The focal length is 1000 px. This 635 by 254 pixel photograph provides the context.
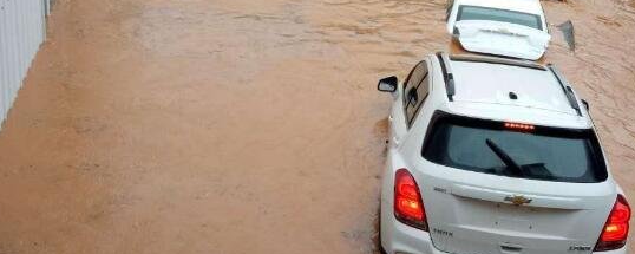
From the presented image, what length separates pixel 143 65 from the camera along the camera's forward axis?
12851 mm

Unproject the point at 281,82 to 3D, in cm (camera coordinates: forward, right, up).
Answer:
(1276, -46, 57)

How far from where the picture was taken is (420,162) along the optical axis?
7313 millimetres

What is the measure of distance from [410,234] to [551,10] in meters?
11.3

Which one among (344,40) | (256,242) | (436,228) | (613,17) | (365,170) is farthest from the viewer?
(613,17)

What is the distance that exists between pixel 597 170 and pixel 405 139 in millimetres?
1517

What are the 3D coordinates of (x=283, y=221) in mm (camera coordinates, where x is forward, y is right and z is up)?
(9032, -304, -853)

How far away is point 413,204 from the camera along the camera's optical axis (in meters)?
7.27

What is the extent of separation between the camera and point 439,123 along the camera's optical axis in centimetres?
741

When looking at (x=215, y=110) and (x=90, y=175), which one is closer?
(x=90, y=175)

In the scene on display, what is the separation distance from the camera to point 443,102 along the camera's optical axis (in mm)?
7625

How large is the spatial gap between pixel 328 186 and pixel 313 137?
1346 millimetres

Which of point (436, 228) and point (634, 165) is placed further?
point (634, 165)

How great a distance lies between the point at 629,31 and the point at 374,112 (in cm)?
692

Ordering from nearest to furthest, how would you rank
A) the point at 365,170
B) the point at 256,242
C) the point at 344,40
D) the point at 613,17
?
the point at 256,242 → the point at 365,170 → the point at 344,40 → the point at 613,17

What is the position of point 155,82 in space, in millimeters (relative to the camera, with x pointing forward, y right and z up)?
(12322, -1994, 551)

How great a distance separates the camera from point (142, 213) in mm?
8927

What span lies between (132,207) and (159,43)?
517 centimetres

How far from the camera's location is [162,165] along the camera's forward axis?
9935 millimetres

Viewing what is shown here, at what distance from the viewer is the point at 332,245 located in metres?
8.65

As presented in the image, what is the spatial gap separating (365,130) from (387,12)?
5488mm

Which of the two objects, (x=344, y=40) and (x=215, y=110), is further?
(x=344, y=40)

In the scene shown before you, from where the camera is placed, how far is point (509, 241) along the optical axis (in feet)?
23.4
